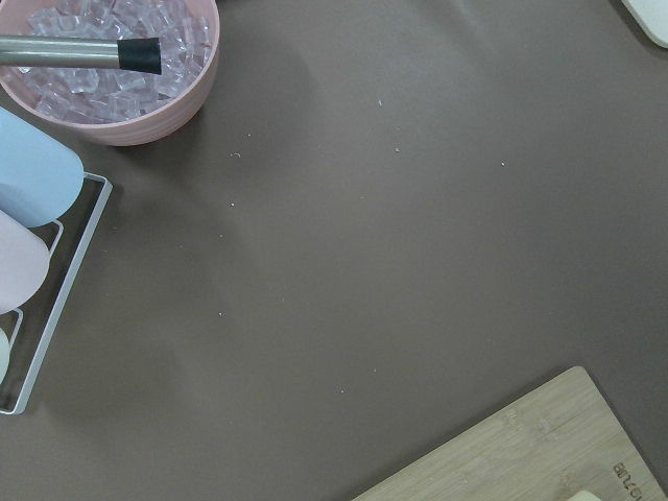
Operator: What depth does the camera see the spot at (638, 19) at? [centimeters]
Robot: 58.3 cm
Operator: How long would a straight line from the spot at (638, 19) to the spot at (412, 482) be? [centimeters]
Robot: 59.0 cm
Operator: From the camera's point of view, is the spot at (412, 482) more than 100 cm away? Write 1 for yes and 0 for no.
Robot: 0
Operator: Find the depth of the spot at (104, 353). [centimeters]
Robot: 44.0 cm
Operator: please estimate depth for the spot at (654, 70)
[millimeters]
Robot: 565 mm
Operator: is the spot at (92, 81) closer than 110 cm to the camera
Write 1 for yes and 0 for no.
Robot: 1
